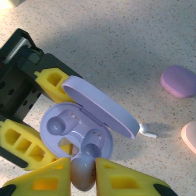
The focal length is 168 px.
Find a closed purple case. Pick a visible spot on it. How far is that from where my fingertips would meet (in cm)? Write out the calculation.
Where the fingertips would meet: pixel (83, 166), depth ≈ 9.3 cm
Closed purple case: pixel (179, 82), depth ≈ 26.5 cm
Forward = object depth − fingertip depth = 26.5 − 9.3 = 17.2 cm
Right of the fingertips ≈ 15.6 cm
Down from the fingertips ≈ -7.0 cm
Total distance = √(forward² + right² + down²) = √(17.2² + 15.6² + (-7.0)²) = 24.3 cm
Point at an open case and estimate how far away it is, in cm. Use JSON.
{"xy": [72, 129], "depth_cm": 12.5}
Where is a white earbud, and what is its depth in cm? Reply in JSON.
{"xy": [143, 129], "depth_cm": 27.1}
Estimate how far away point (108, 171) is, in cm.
7.3
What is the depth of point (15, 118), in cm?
16.4
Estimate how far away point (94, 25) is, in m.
0.35
